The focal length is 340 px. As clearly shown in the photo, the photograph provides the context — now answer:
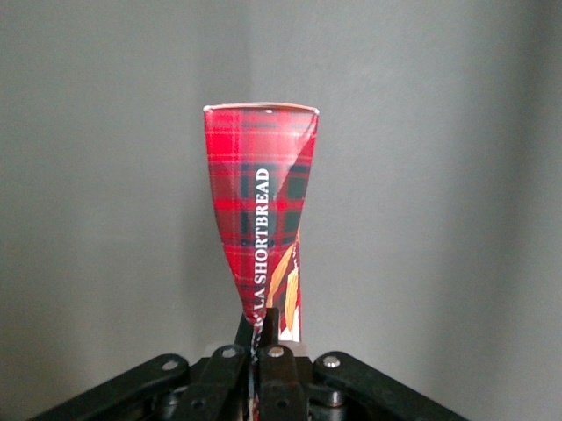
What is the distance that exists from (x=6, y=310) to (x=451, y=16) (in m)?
0.638

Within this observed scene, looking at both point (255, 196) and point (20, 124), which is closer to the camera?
point (255, 196)

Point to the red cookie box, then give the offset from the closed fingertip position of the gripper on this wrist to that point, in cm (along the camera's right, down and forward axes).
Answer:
[262,210], offset (0.5, -5.4, -4.6)

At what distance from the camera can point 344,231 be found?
1.377 ft

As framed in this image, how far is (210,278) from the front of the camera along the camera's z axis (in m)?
0.417

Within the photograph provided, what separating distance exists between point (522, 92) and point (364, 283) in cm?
30.3

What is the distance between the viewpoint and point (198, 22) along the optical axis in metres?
0.386

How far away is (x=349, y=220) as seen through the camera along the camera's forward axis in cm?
41.9

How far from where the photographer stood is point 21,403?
0.422 metres

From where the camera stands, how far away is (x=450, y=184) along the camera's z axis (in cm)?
42.1

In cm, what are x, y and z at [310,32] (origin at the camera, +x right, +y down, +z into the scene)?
(3.1, -21.2, 39.4)

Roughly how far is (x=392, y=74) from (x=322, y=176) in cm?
14.6

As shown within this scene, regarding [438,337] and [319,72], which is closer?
[319,72]

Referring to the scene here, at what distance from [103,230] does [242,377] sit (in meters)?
0.362

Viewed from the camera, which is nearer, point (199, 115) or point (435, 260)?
point (199, 115)

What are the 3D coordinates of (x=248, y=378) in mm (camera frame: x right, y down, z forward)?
(-12, 56, 116)

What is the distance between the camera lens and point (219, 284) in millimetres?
419

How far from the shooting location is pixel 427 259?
1.408ft
